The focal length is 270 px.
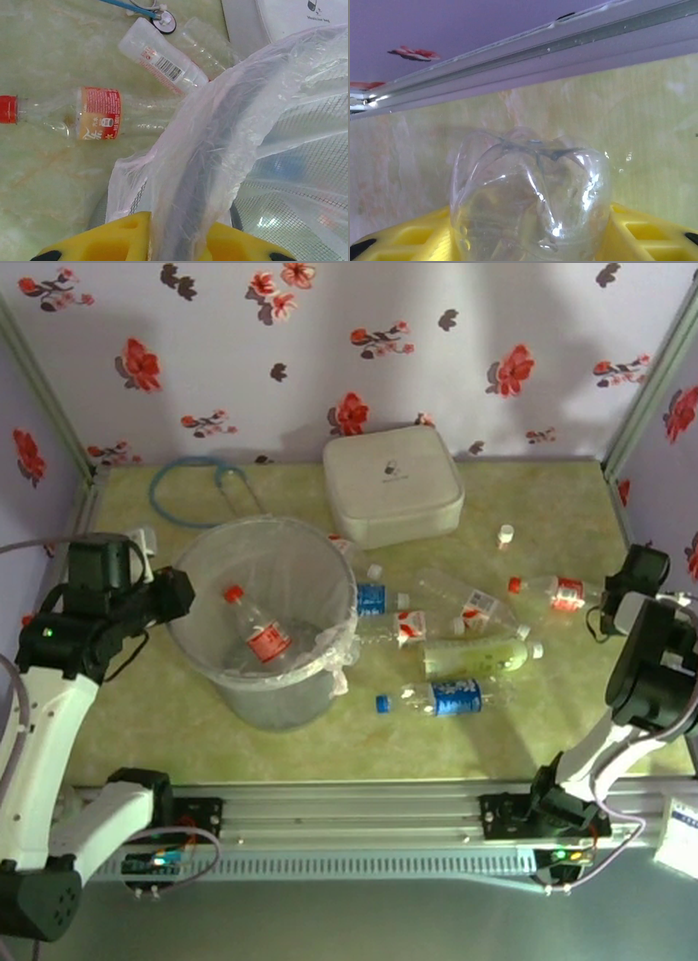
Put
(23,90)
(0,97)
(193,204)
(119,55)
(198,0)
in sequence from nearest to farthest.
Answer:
(193,204), (0,97), (23,90), (119,55), (198,0)

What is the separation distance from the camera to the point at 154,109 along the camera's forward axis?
0.376 metres

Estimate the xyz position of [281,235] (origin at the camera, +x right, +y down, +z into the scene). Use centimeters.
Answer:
(9.1, 8.9, 23.2)

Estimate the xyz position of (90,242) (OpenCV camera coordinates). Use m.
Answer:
(-0.022, 0.029, 0.069)

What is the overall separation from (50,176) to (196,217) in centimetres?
28.0

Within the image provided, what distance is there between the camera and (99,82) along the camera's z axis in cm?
35.9

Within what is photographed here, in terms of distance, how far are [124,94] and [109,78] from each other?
0.034 metres

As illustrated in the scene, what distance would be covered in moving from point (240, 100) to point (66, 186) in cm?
27.9

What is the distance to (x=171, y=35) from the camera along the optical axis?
0.435 metres

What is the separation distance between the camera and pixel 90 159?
32.9 centimetres

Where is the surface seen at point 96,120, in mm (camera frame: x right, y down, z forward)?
(-87, -11, 293)

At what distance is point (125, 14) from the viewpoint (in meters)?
0.406

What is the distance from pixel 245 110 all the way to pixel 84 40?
34.2cm

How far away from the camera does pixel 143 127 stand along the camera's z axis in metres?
0.364

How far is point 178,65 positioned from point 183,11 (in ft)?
0.517

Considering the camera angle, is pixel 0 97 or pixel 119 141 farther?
pixel 119 141

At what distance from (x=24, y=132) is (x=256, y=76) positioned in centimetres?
29.6

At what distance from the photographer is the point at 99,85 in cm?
35.8

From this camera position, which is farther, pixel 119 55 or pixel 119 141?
pixel 119 55

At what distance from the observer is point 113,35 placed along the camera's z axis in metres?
0.388

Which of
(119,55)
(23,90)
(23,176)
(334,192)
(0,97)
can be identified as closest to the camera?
(334,192)

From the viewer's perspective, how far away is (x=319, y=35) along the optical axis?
10.3 centimetres
